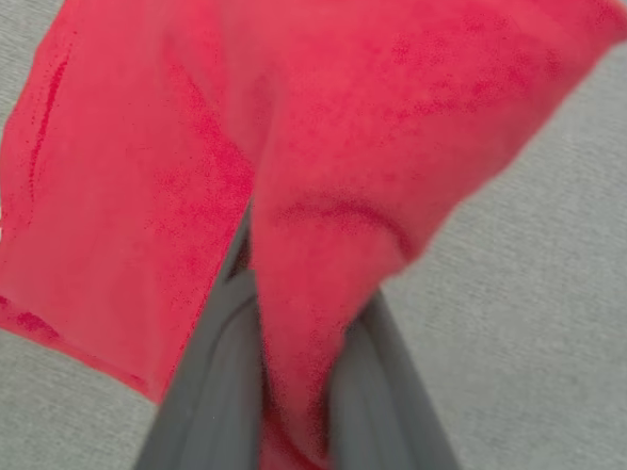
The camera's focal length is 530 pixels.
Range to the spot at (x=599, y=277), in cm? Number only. 27
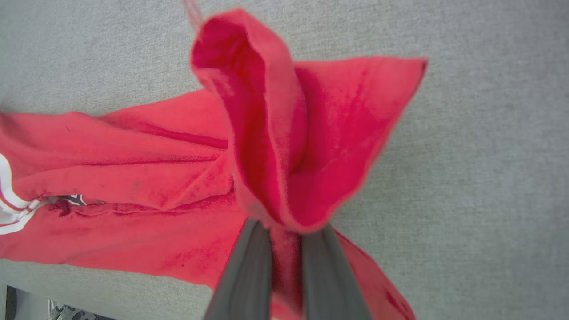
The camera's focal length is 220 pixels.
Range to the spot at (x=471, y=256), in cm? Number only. 11
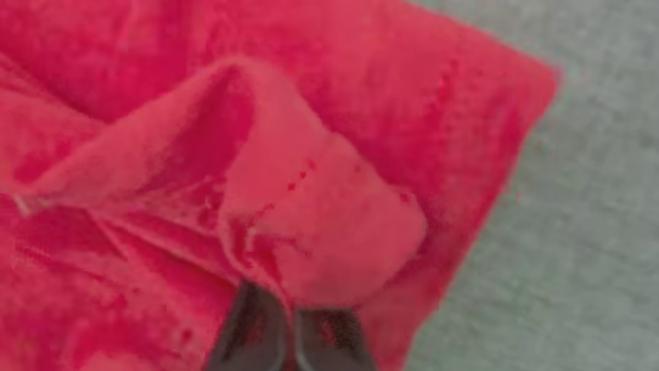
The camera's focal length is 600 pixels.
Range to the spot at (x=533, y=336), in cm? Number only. 11
